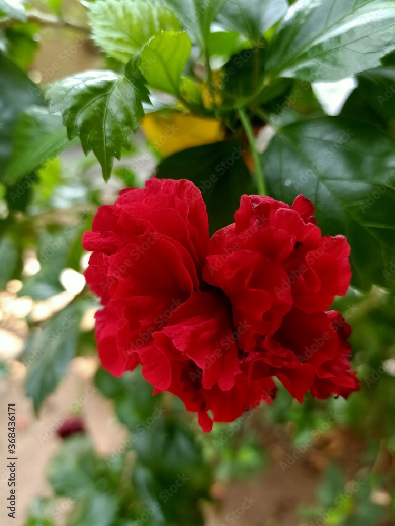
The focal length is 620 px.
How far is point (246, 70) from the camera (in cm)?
27.8
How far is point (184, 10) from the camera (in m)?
0.24
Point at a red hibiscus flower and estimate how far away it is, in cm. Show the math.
Pixel: (220, 298)
Opposite edges: (83, 243), (348, 351)
Apparent size = sqrt((348 - 83)**2 + (351 - 243)**2) = 286 px
True size ~ 9.4 cm
Depth = focal length * true size / apparent size = 620 * 9.4 / 286 = 20.4 cm
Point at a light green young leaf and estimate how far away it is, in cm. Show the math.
Pixel: (99, 112)
Opposite edges: (74, 76), (127, 149)
Apparent size = sqrt((127 - 74)**2 + (149 - 76)**2) = 90 px
True size ~ 3.2 cm
Depth = focal length * true size / apparent size = 620 * 3.2 / 90 = 22.0 cm
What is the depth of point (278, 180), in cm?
25.2
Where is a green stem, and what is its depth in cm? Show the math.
Pixel: (254, 151)
Opposite edges: (241, 108), (264, 194)
Apparent size = sqrt((264 - 241)**2 + (194 - 108)**2) = 89 px
True size ~ 3.6 cm
Depth = focal length * true size / apparent size = 620 * 3.6 / 89 = 25.1 cm
